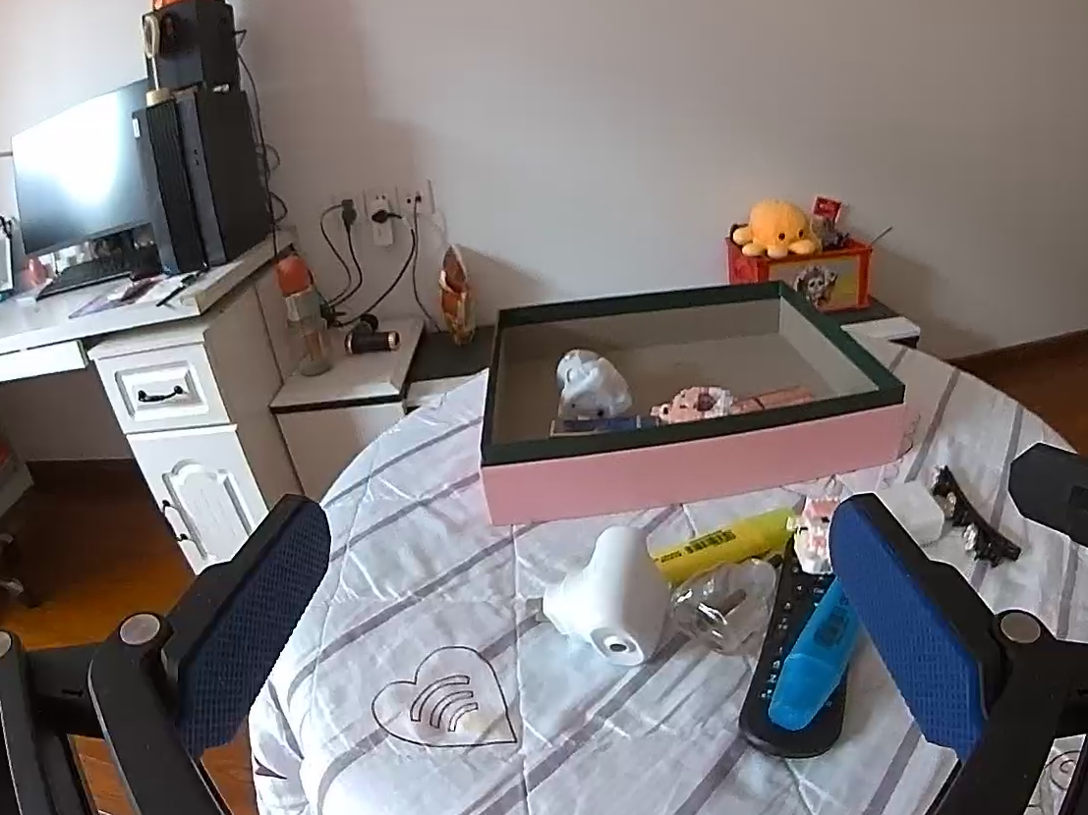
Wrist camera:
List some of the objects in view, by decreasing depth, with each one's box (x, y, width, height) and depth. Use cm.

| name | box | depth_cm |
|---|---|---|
| orange octopus plush | [732, 200, 88, 60] | 131.4 |
| computer monitor | [12, 80, 138, 175] | 111.2 |
| pink box | [481, 283, 428, 242] | 57.1 |
| white plush toy | [557, 350, 76, 70] | 43.0 |
| yellow tube | [654, 507, 143, 79] | 30.9 |
| clear plastic package | [671, 559, 105, 96] | 26.9 |
| black remote control | [738, 545, 108, 213] | 26.7 |
| white plastic device | [543, 525, 127, 141] | 24.3 |
| blue highlighter | [768, 578, 93, 154] | 20.0 |

